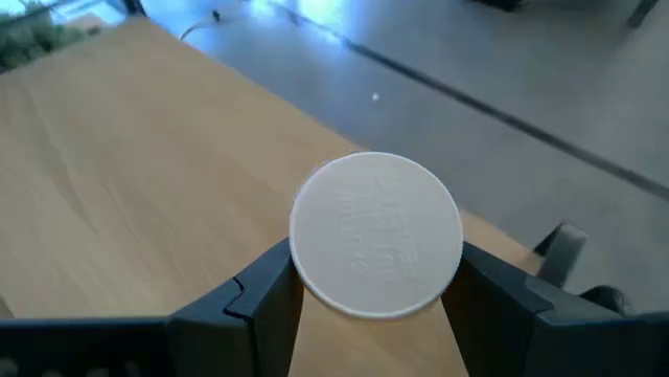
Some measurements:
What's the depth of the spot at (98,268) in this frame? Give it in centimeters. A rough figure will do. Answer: approximately 17 cm
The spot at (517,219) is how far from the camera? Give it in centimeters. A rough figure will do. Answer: approximately 128 cm
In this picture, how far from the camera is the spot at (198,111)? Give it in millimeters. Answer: approximately 238 mm
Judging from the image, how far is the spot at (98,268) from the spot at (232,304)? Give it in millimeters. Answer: approximately 155 mm
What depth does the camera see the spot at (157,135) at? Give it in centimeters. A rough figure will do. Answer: approximately 23 cm
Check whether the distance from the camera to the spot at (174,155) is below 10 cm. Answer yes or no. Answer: no
